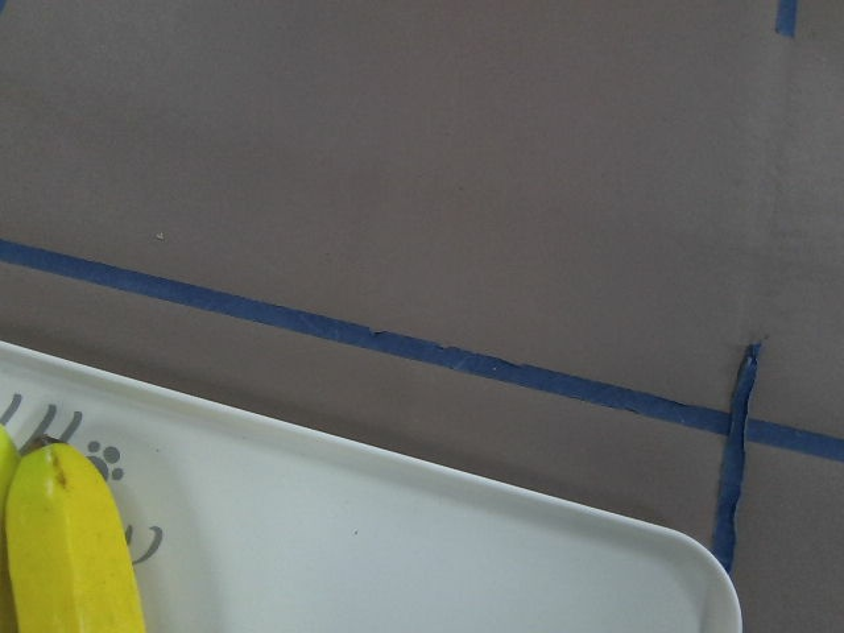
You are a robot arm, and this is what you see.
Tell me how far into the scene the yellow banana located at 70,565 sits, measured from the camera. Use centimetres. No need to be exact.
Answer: I'd estimate 22 centimetres.
